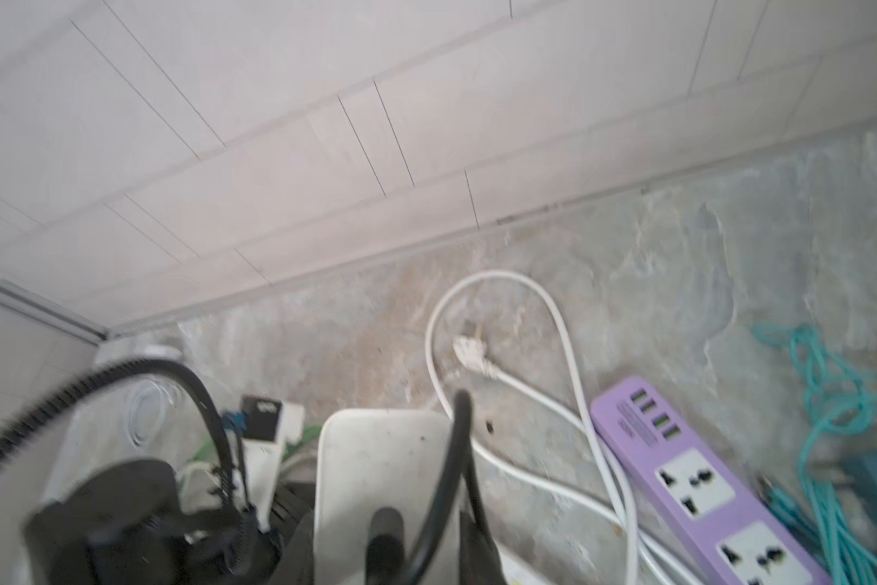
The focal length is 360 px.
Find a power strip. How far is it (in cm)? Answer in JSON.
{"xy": [773, 584], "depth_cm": 22.2}
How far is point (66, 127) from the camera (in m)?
0.376
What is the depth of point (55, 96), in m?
0.351
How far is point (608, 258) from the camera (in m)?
0.383
